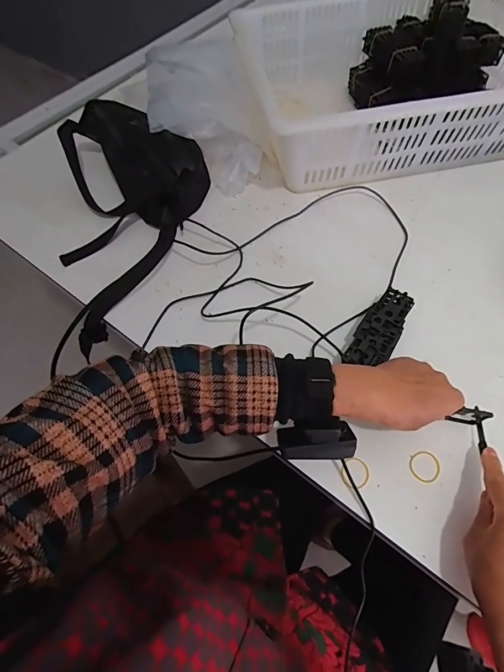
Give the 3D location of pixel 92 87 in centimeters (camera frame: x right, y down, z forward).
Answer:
(-44.1, -68.6, 99.8)

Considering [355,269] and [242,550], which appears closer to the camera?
[242,550]

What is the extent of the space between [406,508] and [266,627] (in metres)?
0.176

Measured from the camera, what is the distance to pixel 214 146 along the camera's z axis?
2.113ft

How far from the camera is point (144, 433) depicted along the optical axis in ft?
0.925

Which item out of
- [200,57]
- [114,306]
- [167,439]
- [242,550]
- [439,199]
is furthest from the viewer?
[200,57]

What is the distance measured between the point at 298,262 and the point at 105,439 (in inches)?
14.96

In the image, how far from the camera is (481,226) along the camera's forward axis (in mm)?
561

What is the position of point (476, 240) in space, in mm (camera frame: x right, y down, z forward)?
(339, -145, 547)

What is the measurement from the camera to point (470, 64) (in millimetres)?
662

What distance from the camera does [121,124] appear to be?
60.5cm

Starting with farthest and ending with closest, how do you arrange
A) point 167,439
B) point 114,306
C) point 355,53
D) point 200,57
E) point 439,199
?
1. point 200,57
2. point 355,53
3. point 439,199
4. point 114,306
5. point 167,439

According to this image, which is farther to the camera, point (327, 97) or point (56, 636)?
point (327, 97)

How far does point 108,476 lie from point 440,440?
1.140 feet

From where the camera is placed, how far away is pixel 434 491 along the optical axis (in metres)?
0.381

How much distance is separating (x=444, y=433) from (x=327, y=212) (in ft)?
1.204

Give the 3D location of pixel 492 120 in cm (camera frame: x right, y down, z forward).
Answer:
(36.1, -32.4, 54.4)

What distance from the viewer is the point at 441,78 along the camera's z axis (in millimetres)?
668

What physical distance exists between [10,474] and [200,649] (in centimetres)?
15.2

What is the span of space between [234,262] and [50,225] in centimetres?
70.4

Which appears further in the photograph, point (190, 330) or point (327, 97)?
point (327, 97)

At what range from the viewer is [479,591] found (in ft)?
0.962

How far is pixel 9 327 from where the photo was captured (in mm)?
1138
